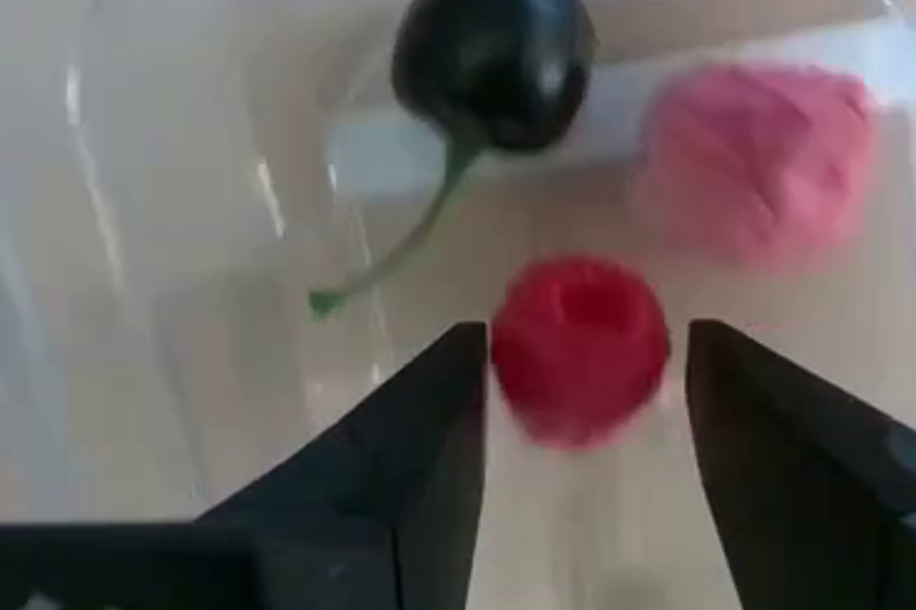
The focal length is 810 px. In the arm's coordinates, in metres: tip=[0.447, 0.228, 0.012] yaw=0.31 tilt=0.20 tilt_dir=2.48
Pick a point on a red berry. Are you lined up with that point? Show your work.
Red berry: pixel (578, 347)
Where the gripper would land: (590, 357)
Error right in the image ≈ -0.001 m
Error up in the image ≈ 0.003 m
Image right, in the arm's axes = (cos(yaw), sin(yaw)) = (cos(0.31), sin(0.31)) = (0.952, 0.305)
Image up, in the arm's axes = (-sin(yaw), cos(yaw)) = (-0.305, 0.952)
Move = error right × image right + error up × image up = -0.001 × (0.952, 0.305) + 0.003 × (-0.305, 0.952) = (-0.002, 0.003) m
New position = tip + move = (0.447, 0.228) + (-0.002, 0.003) = (0.445, 0.231) m
Distance to move = √((-0.002)² + 0.003²) = 0.004 m
Lined up (within 0.02 m)? 0.004 < 0.02, so yes
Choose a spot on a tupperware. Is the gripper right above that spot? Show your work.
Tupperware: pixel (11, 63)
Where the gripper would land: (590, 357)
Error right in the image ≈ -0.079 m
Error up in the image ≈ 0.039 m
Image right, in the arm's axes = (cos(yaw), sin(yaw)) = (cos(0.31), sin(0.31)) = (0.952, 0.305)
Image up, in the arm's axes = (-sin(yaw), cos(yaw)) = (-0.305, 0.952)
Move = error right × image right + error up × image up = -0.079 × (0.952, 0.305) + 0.039 × (-0.305, 0.952) = (-0.087, 0.013) m
New position = tip + move = (0.447, 0.228) + (-0.087, 0.013) = (0.360, 0.241) m
Distance to move = √((-0.087)² + 0.013²) = 0.088 m
Lined up (within 0.02 m)? 0.088 ≥ 0.02, so no
